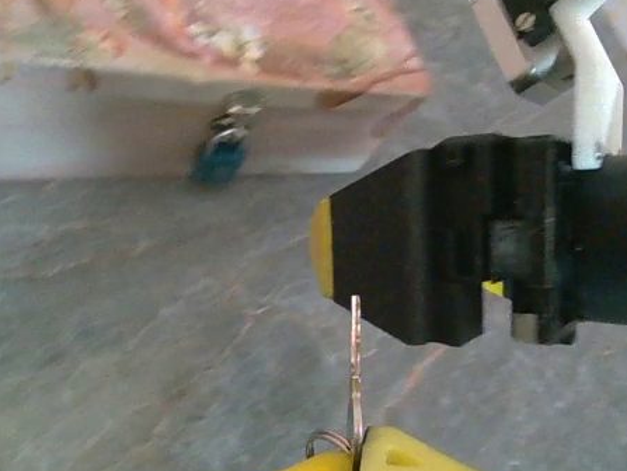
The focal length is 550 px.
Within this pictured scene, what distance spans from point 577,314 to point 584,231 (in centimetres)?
2.7

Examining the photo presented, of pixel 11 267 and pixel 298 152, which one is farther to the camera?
pixel 298 152

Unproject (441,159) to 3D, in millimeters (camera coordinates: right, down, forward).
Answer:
(37, -22, 160)

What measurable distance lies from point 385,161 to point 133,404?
0.800 feet

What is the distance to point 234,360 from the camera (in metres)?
0.287

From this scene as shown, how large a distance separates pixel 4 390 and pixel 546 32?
0.250 meters

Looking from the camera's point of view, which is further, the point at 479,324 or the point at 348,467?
the point at 479,324

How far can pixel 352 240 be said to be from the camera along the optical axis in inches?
7.02

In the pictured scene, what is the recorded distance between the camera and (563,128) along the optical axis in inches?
21.69

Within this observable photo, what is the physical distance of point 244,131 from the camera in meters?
0.291

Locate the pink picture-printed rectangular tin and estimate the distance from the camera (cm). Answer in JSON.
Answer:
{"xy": [174, 21], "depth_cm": 26.3}

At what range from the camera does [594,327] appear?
42.4 cm

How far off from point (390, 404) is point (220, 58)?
20.7cm

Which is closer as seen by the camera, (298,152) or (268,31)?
(268,31)

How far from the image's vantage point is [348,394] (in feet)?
1.000

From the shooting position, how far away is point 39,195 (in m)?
0.286

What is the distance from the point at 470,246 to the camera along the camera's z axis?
15.7cm

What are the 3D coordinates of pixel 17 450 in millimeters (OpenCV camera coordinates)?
(-121, 89, 229)
